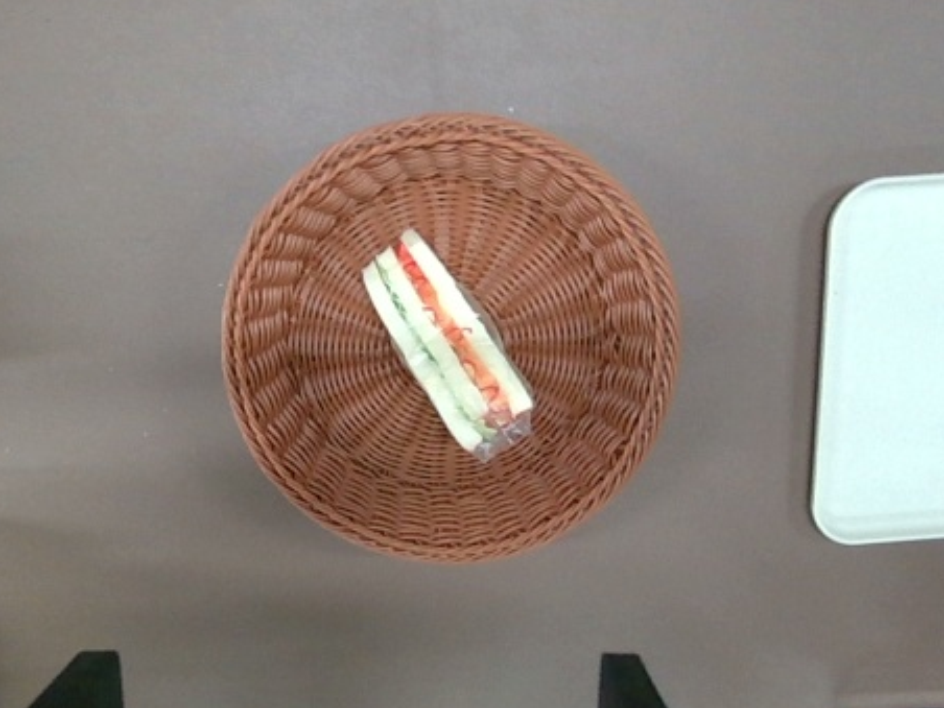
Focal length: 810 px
Turned upside down by a half turn, would the image show the basket near (299, 418) in its left half? -> No
Assuming grippers parked at each side edge of the image and the closer one picks things up, will the left gripper pick up the basket near (299, 418)? -> Yes
